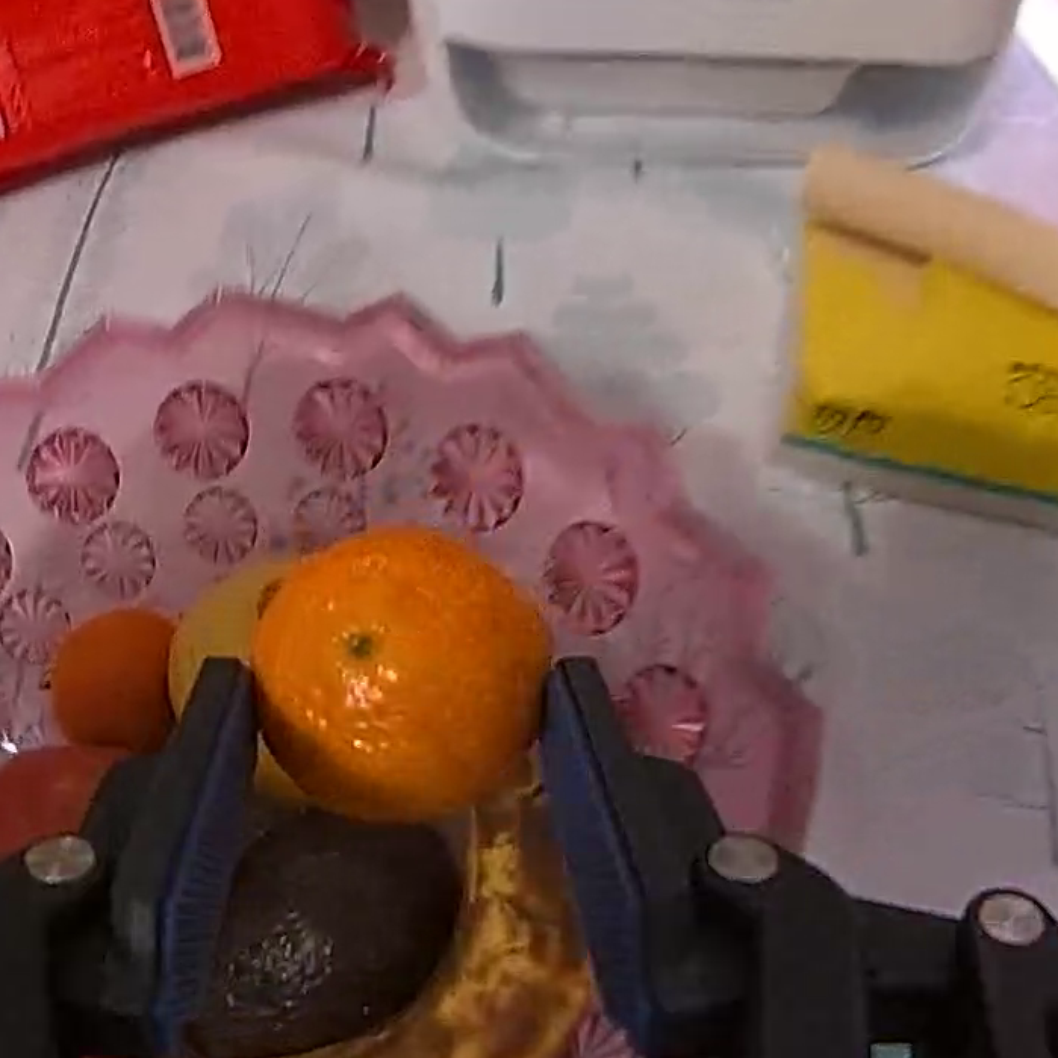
How do I get the mandarin at (401, 668) to the location of the red package at (77, 3)? Answer in camera directions: left/right, up/down, forward/back. A rough figure will do. Left 0.14 m; up 0.22 m; forward 0.25 m
Is the mandarin too wide to fit in the gripper, which opens to 0.07 m? (Y/N) N
